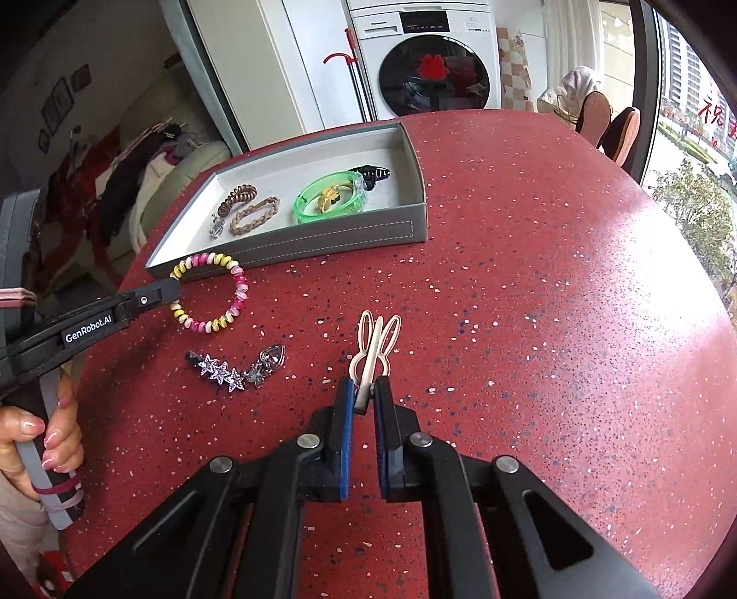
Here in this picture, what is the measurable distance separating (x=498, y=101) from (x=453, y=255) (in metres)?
1.320

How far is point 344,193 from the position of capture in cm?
27.3

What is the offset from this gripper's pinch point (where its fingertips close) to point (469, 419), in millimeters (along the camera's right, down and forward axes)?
(56, 19, 6)

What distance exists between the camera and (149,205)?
814 millimetres

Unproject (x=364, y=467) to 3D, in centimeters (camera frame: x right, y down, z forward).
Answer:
(0.2, 8.0, 13.3)

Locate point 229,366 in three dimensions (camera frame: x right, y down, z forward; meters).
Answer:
(-0.095, 0.037, 0.188)

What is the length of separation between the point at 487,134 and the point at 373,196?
23.6cm

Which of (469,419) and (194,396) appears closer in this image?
(469,419)

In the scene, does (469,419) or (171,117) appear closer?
(469,419)

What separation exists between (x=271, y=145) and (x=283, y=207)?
0.957ft

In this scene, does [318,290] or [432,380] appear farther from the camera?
[318,290]

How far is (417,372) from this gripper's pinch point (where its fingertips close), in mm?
42

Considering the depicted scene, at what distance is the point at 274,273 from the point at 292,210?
0.087m

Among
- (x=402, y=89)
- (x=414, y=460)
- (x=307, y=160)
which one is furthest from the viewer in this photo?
(x=402, y=89)

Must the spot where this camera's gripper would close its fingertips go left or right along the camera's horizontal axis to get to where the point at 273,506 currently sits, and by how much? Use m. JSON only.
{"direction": "left", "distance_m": 0.020}

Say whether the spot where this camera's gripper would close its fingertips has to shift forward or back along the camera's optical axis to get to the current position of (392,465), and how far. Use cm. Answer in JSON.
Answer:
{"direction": "back", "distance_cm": 6.2}

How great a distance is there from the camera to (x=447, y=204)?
9.40 inches

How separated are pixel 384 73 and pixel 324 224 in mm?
1202

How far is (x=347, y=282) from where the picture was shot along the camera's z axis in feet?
0.682

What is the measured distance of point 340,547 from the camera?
109 millimetres

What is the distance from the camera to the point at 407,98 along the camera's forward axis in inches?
38.81

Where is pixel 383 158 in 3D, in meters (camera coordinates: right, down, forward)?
(0.029, -0.193, 0.313)

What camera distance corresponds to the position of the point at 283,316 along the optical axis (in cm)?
20.3

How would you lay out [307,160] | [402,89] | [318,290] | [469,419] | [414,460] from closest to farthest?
[414,460] < [469,419] < [318,290] < [307,160] < [402,89]

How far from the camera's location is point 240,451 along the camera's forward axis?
5.90 inches

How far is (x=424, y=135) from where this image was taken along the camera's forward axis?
0.346 m

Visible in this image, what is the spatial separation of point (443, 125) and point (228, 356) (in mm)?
437
